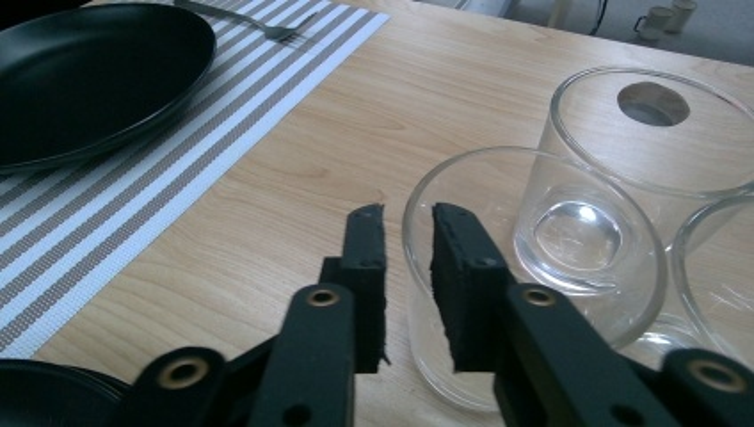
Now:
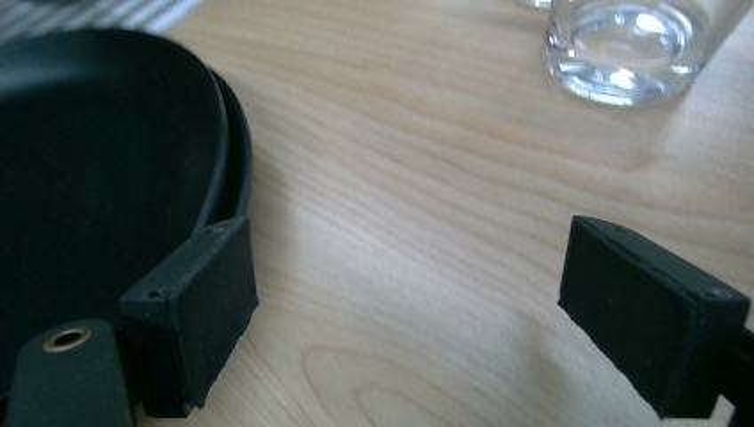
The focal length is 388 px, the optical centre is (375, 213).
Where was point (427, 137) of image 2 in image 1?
out of view
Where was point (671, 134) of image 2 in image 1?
out of view
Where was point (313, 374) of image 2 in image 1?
out of view
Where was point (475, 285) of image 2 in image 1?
out of view
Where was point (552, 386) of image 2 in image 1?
out of view
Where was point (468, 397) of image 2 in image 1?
out of view
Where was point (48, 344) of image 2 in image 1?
on the gripper
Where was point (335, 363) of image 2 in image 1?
out of view
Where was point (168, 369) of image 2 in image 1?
on the gripper
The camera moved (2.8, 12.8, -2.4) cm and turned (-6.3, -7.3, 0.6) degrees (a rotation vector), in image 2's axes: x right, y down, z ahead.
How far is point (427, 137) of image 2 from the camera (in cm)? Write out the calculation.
Same point in image 1: out of view, so can't triangulate
Estimated depth ~ 16.7 cm
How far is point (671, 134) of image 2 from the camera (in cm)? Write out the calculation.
Same point in image 1: out of view, so can't triangulate
Estimated depth ~ 14.9 cm
